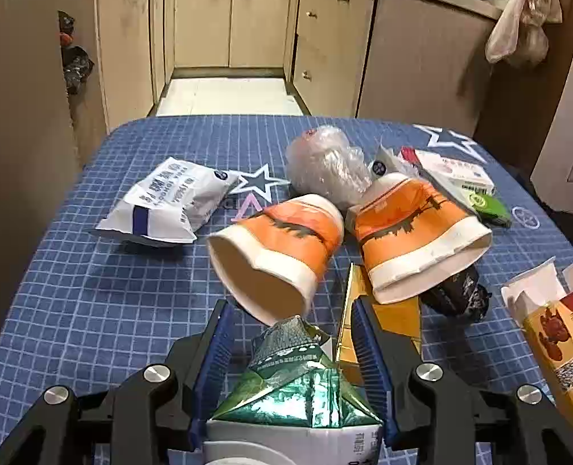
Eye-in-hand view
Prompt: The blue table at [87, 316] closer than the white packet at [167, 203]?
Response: Yes.

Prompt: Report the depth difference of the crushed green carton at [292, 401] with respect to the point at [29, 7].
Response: -243 mm.

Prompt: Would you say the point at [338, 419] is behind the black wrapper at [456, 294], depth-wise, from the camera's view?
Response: No.

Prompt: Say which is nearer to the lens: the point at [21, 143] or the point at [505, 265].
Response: The point at [505, 265].

